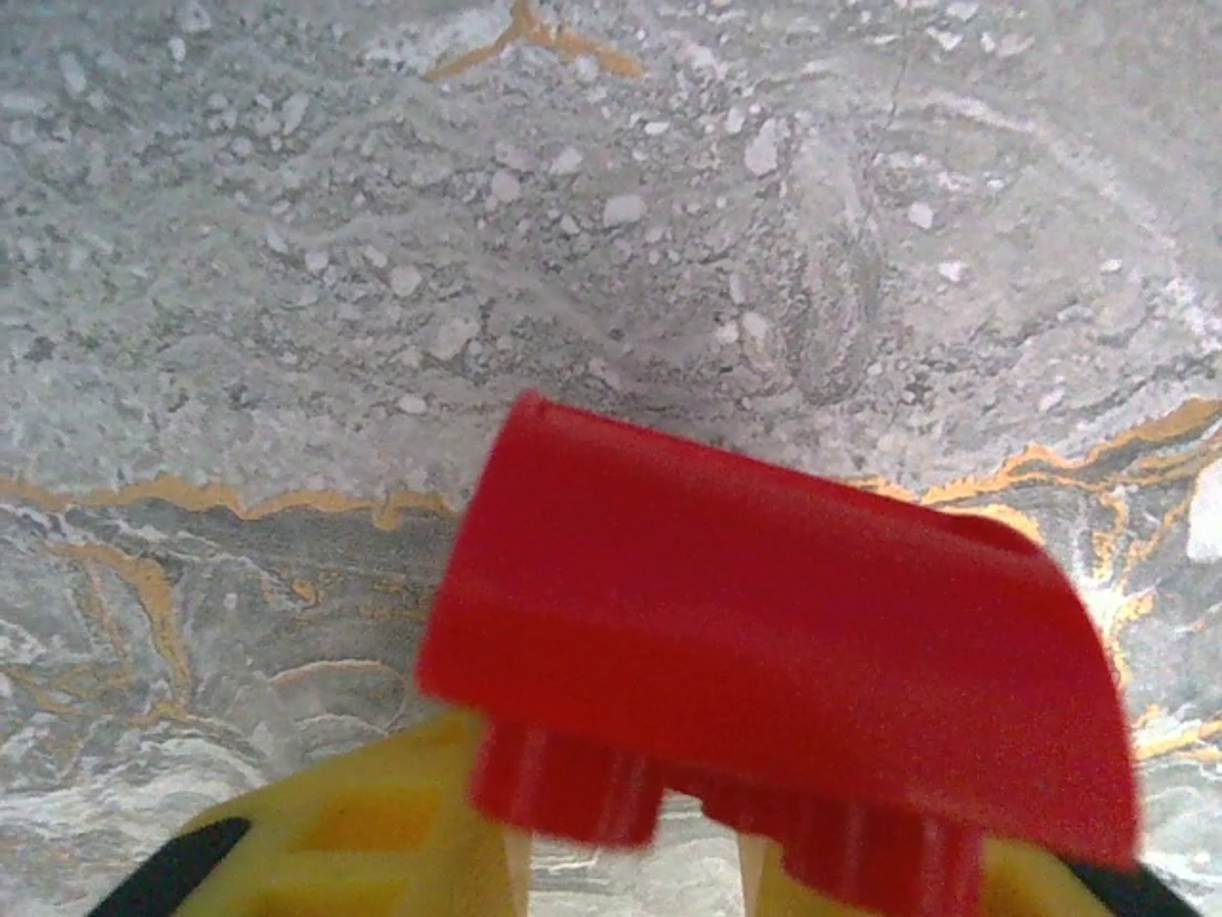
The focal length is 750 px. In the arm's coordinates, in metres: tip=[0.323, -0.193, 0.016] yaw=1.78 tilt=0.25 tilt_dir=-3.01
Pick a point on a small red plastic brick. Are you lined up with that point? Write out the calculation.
Small red plastic brick: at (913, 726)
Going straight down, the gripper lands at: (630, 735)
Gap right in the image ≈ 0.021 m
Gap up in the image ≈ 0.021 m
Image right, in the arm's axes = (cos(yaw), sin(yaw)) = (cos(1.78), sin(1.78)) = (-0.208, 0.978)
Image up, in the arm's axes = (-sin(yaw), cos(yaw)) = (-0.978, -0.208)
Move = gap right × image right + gap up × image up = 0.021 × (-0.208, 0.978) + 0.021 × (-0.978, -0.208) = (-0.025, 0.016) m
Goal = tip + move = (0.323, -0.193) + (-0.025, 0.016) = (0.298, -0.177) m
Length of the move = √((-0.025)² + 0.016²) = 0.030 m
Lined up (within 0.02 m)? 0.030 ≥ 0.02, so no
